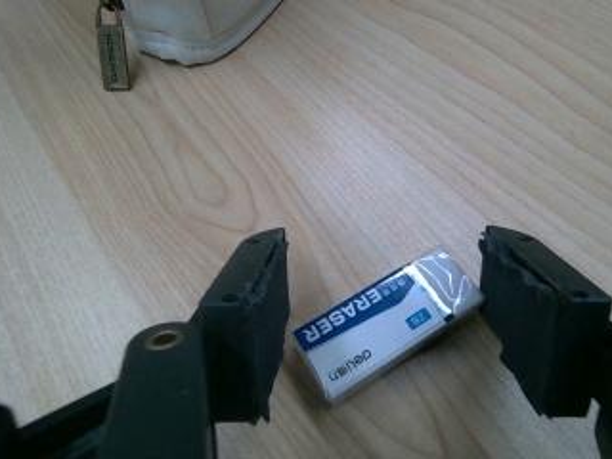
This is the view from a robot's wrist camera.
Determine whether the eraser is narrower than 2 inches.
yes
